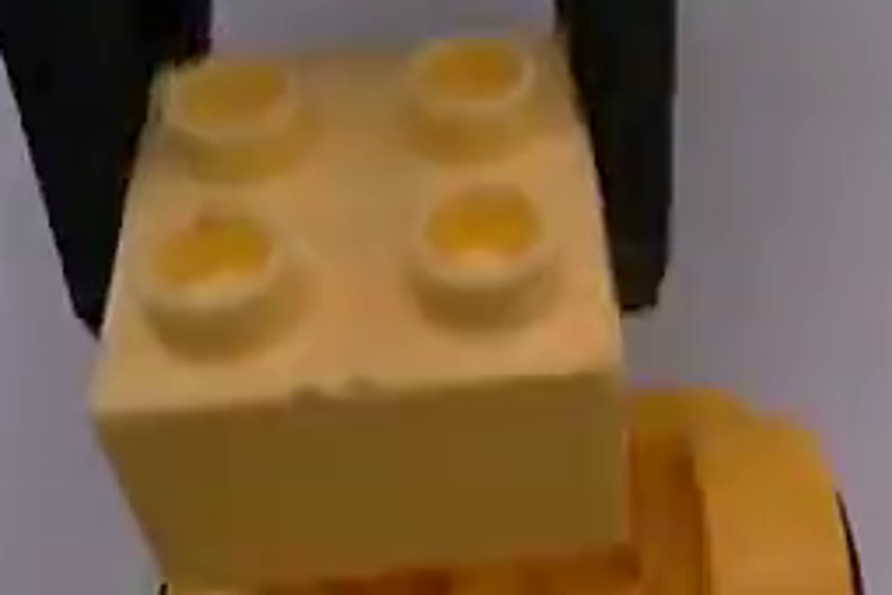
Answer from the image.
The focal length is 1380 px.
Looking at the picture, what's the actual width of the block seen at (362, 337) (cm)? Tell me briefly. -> Close to 3.2 centimetres.
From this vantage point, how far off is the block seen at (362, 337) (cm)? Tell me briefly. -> 8.7 centimetres, roughly.
